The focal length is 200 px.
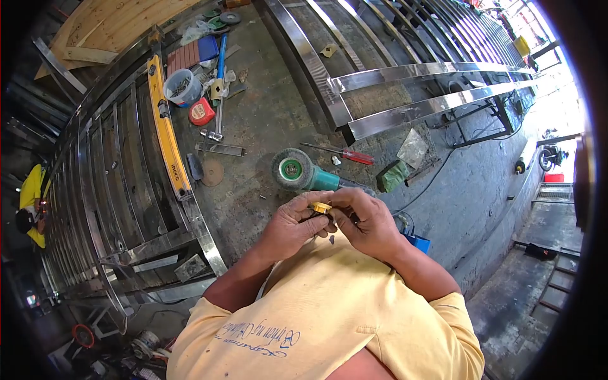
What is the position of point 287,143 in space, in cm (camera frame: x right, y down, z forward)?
(-1.5, -11.2, 55.9)

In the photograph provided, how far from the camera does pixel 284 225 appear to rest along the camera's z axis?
288 mm

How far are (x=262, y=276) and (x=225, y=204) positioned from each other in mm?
289

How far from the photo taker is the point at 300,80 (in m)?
0.56

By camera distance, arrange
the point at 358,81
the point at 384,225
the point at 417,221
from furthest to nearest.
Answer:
1. the point at 417,221
2. the point at 358,81
3. the point at 384,225

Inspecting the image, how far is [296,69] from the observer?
564mm

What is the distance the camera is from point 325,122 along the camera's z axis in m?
0.56

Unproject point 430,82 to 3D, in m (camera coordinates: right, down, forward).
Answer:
(1.202, -0.875, 1.225)

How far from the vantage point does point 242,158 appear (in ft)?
1.83

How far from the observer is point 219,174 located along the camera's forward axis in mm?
557

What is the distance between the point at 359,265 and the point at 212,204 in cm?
45.2

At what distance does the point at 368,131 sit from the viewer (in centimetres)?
46.2

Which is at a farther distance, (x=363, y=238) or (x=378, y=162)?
(x=378, y=162)

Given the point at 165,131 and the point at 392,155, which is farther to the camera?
the point at 392,155

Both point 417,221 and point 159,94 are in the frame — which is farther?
point 417,221

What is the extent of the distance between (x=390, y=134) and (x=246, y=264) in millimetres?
550

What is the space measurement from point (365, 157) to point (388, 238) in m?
0.34

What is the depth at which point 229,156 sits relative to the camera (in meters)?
0.56

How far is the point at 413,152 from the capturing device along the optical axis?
1.805 feet

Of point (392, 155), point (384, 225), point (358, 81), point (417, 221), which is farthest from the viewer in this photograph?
point (417, 221)

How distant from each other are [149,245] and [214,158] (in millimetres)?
378

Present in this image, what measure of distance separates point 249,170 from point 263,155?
60 mm

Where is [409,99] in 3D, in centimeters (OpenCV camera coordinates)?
(41.3, -29.5, 55.7)
